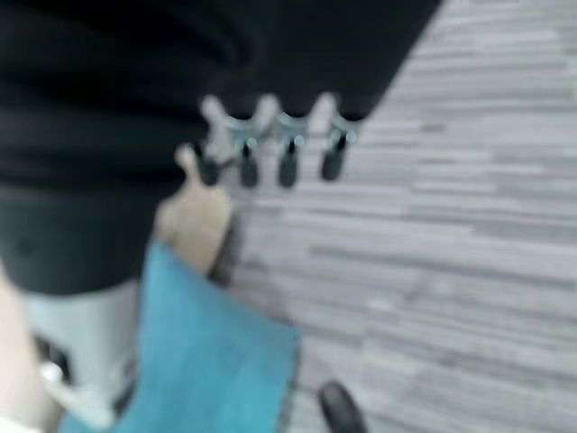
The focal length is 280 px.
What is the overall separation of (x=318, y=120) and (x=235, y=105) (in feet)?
2.70

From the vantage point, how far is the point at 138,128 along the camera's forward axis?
0.07 metres

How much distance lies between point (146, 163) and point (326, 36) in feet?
0.18

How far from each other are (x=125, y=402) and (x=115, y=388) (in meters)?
0.03

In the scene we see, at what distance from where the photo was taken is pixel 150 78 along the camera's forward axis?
61mm

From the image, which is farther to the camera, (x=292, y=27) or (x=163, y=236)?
(x=163, y=236)

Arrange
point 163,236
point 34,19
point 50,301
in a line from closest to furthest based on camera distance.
point 34,19 < point 50,301 < point 163,236

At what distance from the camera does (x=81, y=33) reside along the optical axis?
0.05 m

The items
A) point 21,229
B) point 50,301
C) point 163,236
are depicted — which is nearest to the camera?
point 21,229

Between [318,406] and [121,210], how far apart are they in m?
0.58

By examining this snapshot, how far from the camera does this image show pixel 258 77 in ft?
0.25

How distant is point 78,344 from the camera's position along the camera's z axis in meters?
0.17

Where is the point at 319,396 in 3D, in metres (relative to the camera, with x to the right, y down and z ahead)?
(0.086, 0.320, 0.551)

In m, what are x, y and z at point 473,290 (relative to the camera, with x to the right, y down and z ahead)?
(0.379, 0.116, 0.545)

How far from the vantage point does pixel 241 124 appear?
125mm

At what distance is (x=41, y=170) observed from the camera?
0.07 m

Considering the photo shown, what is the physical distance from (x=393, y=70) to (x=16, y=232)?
14.5 centimetres

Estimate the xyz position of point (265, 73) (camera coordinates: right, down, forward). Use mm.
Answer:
(-3, -42, 77)

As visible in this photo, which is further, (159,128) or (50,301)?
(50,301)

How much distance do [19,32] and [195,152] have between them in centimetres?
7.9

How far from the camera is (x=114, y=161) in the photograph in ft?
0.24

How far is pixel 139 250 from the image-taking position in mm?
140

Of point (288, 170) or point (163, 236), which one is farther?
point (163, 236)
